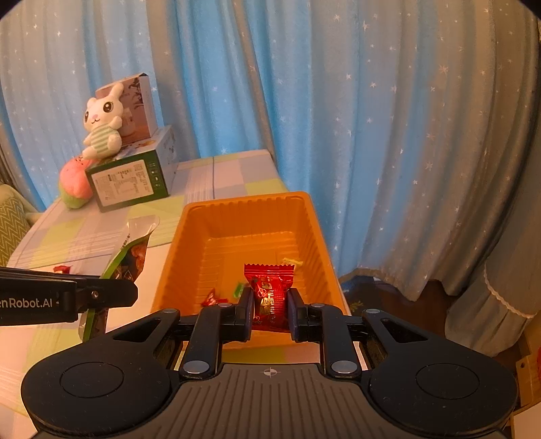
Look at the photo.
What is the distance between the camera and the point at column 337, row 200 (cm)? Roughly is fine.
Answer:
91 cm
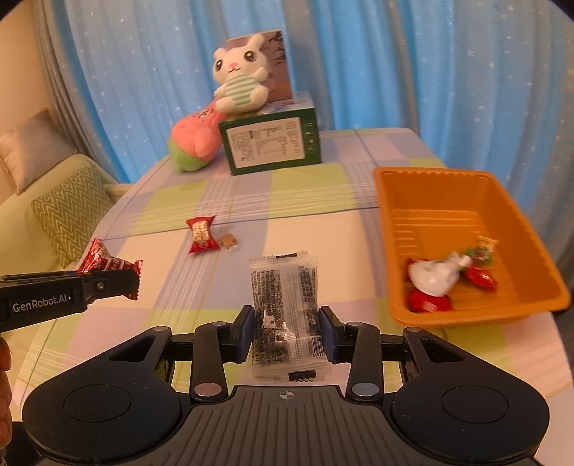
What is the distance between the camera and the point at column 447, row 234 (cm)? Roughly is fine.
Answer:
35 cm
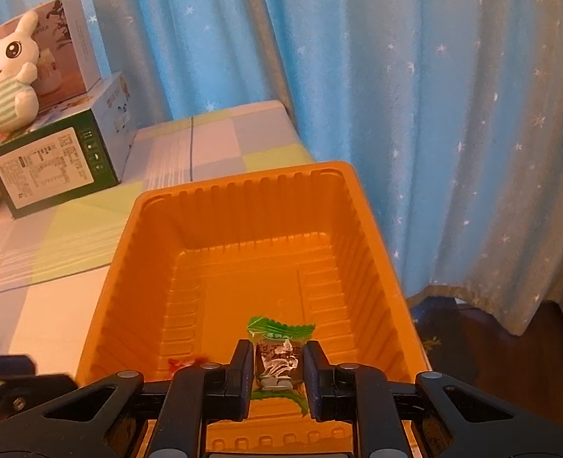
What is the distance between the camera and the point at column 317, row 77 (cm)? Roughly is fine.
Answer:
75 cm
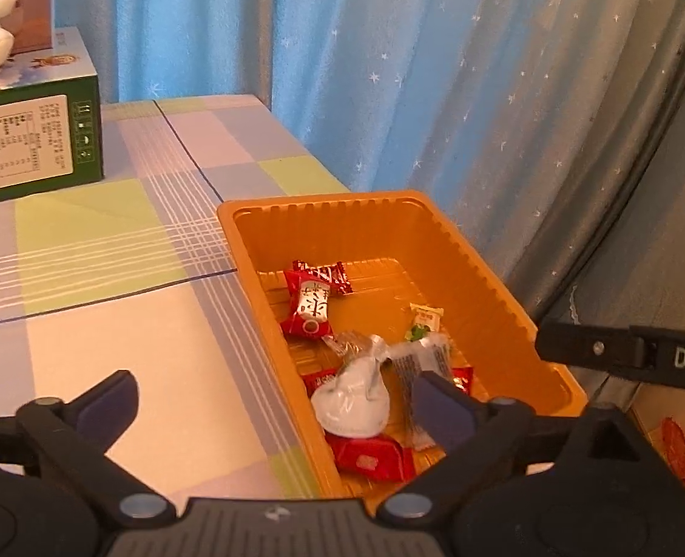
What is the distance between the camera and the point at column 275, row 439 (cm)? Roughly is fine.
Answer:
30 cm
